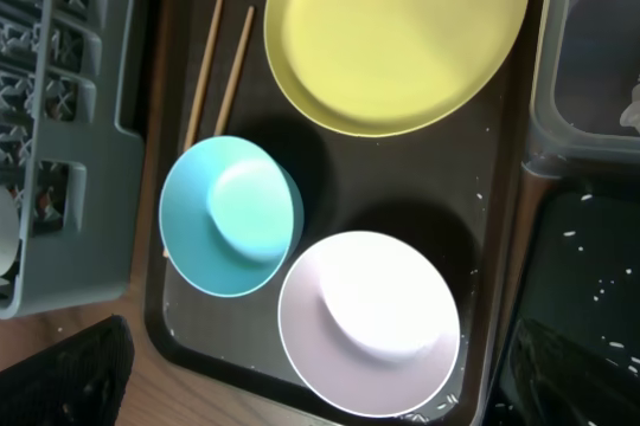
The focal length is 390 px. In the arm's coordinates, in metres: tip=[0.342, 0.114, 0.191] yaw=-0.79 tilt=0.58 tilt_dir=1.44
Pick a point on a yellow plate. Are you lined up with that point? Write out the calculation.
Yellow plate: pixel (379, 59)
Going straight down, the gripper lands at: (414, 267)
Error right in the image ≈ -0.028 m
Error up in the image ≈ 0.151 m
Image right, in the arm's axes = (cos(yaw), sin(yaw)) = (cos(-0.79), sin(-0.79)) = (0.704, -0.710)
Image up, in the arm's axes = (-sin(yaw), cos(yaw)) = (0.710, 0.704)
Move = error right × image right + error up × image up = -0.028 × (0.704, -0.710) + 0.151 × (0.710, 0.704) = (0.087, 0.126) m
Goal = tip + move = (0.342, 0.114) + (0.087, 0.126) = (0.429, 0.240) m
Distance to move = √(0.087² + 0.126²) = 0.153 m
Lined up (within 0.02 m)? 0.153 ≥ 0.02, so no
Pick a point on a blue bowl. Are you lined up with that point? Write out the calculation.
Blue bowl: pixel (231, 213)
Going straight down, the gripper lands at: (414, 267)
Error right in the image ≈ -0.158 m
Error up in the image ≈ 0.037 m
Image right, in the arm's axes = (cos(yaw), sin(yaw)) = (cos(-0.79), sin(-0.79)) = (0.704, -0.710)
Image up, in the arm's axes = (-sin(yaw), cos(yaw)) = (0.710, 0.704)
Move = error right × image right + error up × image up = -0.158 × (0.704, -0.710) + 0.037 × (0.710, 0.704) = (-0.085, 0.138) m
Goal = tip + move = (0.342, 0.114) + (-0.085, 0.138) = (0.257, 0.252) m
Distance to move = √((-0.085)² + 0.138²) = 0.162 m
Lined up (within 0.02 m)? 0.162 ≥ 0.02, so no
